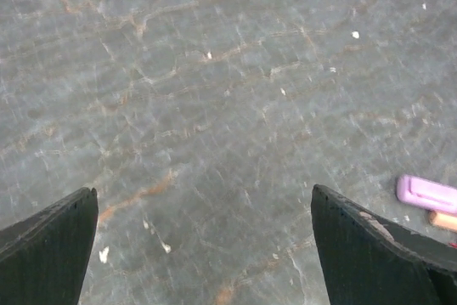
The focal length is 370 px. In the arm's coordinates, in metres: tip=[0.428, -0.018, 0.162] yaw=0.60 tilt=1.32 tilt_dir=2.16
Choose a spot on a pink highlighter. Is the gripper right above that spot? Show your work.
Pink highlighter: at (423, 194)
Where the gripper would land: (196, 254)
Offset right in the picture ≈ 0.184 m
Offset up in the picture ≈ 0.046 m
Picture right, in the arm's axes = (cos(yaw), sin(yaw)) = (cos(0.60), sin(0.60)) = (0.825, 0.565)
Picture up, in the arm's axes = (-sin(yaw), cos(yaw)) = (-0.565, 0.825)
Move = offset right × picture right + offset up × picture up = 0.184 × (0.825, 0.565) + 0.046 × (-0.565, 0.825) = (0.126, 0.142) m
Target = tip + move = (0.428, -0.018) + (0.126, 0.142) = (0.554, 0.124) m
Distance to move = √(0.126² + 0.142²) = 0.190 m
Lined up (within 0.02 m)? 0.190 ≥ 0.02, so no
